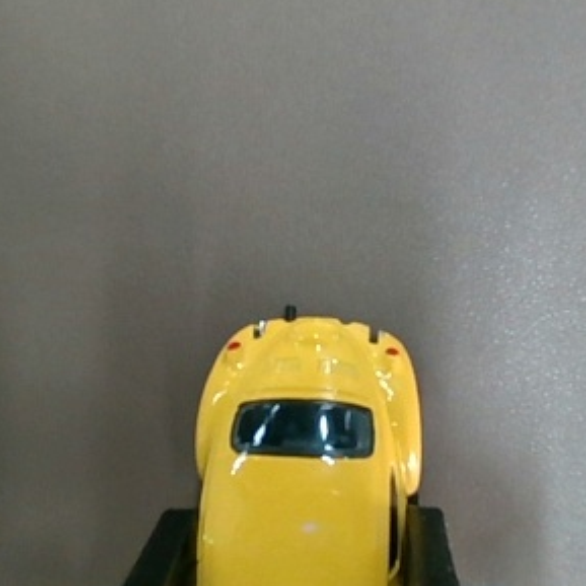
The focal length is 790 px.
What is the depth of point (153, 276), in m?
0.178
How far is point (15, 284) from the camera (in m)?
0.178
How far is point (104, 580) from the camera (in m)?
0.171
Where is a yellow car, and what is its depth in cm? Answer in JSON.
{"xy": [309, 449], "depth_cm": 13.7}
